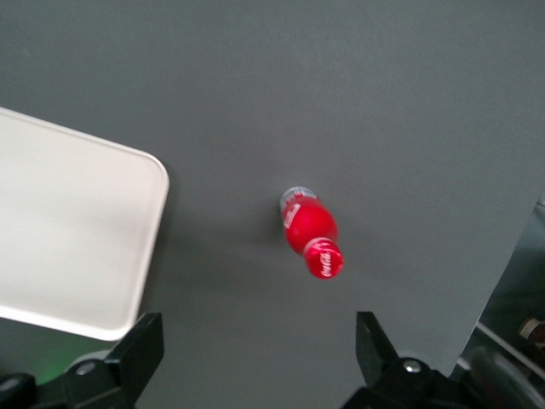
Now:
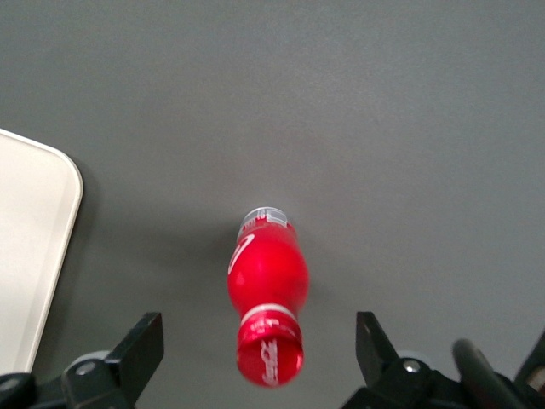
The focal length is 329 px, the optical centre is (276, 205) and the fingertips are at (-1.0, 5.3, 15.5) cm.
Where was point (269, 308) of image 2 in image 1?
[320, 239]
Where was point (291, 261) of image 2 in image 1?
[325, 217]
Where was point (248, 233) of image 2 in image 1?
[293, 204]
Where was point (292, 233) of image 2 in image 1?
[321, 203]
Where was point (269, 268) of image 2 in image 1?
[314, 222]
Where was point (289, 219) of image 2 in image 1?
[317, 194]
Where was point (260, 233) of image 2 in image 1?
[302, 203]
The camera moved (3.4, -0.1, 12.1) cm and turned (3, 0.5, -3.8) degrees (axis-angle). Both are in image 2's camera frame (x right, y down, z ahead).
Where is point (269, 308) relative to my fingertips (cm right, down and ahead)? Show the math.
In image 1: (320, 239)
Lens distortion: small
Corrected for the turn = (320, 239) rotated by (-3, -0.5, 3.8) degrees = (314, 259)
Disparity in y = 259 - 308 = -49 px
Pixels from centre = 259 - 205 = 54 px
Depth = (focal length * move down - pixels from centre * move ahead) / disparity = (329 * (-0.1) - 54 * 12.1) / (-49) = (-32.9 - 653.4) / (-49) = -686.3 / (-49) = 14.0 cm
Right of the camera = (x - centre x) * depth / focal length = (269 - 276) * 14.0 / 329 = -0.3 cm
Down from the camera = (y - centre y) * depth / focal length = (308 - 205) * 14.0 / 329 = 4.4 cm
From the fingertips = (right, down, depth) - fingertips = (-0.3, 4.4, 14.0) - (-1.0, 5.3, 15.5) = (0.7, -0.9, -1.5) cm
Is that point where the fingertips would close? maybe
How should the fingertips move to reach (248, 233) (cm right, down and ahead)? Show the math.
In image 1: (293, 204)
Lens distortion: small
Corrected for the turn = (293, 204) rotated by (-3, -0.5, 3.8) degrees = (290, 222)
Disparity in x = 290 - 248 = 42 px
Pixels from centre = 290 - 276 = 14 px
Depth = (focal length * move right - pixels from centre * move ahead) / disparity = (329 * 3.4 - 14 * 12.1) / 42 = (1118.6 - 169.4) / 42 = 949.2 / 42 = 22.6 cm
Right of the camera = (x - centre x) * depth / focal length = (248 - 276) * 22.6 / 329 = -1.9 cm
Down from the camera = (y - centre y) * depth / focal length = (233 - 205) * 22.6 / 329 = 1.9 cm
From the fingertips = (right, down, depth) - fingertips = (-1.9, 1.9, 22.6) - (-1.0, 5.3, 15.5) = (-0.9, -3.4, 7.1) cm
Is that point where the fingertips would close? no
